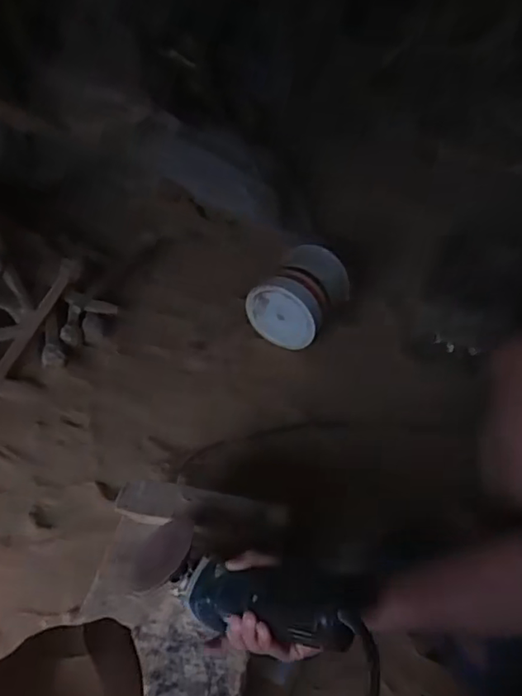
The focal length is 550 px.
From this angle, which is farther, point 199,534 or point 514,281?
point 514,281

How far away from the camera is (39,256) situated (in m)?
1.38

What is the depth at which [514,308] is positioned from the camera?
47.62 inches

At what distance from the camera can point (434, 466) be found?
102.4 centimetres

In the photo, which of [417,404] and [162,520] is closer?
[162,520]

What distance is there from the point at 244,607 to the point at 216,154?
1.22m

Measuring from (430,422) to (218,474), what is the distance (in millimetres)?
454

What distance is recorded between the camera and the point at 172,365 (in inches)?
49.57

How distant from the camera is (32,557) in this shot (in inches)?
35.10

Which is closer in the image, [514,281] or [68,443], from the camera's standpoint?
[68,443]

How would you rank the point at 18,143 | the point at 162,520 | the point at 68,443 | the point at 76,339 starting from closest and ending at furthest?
the point at 162,520 → the point at 68,443 → the point at 76,339 → the point at 18,143

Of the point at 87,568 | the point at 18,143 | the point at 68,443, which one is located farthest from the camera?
the point at 18,143

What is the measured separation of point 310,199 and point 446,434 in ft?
2.75

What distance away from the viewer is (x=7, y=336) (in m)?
1.21

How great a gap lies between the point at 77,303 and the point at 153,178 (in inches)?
16.86

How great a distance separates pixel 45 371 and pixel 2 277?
232 millimetres

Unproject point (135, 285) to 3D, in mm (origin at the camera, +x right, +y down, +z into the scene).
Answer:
(-316, -158, 1391)

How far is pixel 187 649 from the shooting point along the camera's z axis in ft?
2.11

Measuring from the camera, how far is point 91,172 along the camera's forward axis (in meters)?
1.48

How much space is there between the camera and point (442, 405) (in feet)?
3.78

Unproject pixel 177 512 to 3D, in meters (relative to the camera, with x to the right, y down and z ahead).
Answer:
(-0.116, 0.227, 0.761)

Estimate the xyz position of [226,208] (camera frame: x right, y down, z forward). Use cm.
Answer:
(-9.4, -38.0, 150.4)

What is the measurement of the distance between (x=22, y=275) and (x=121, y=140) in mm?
461
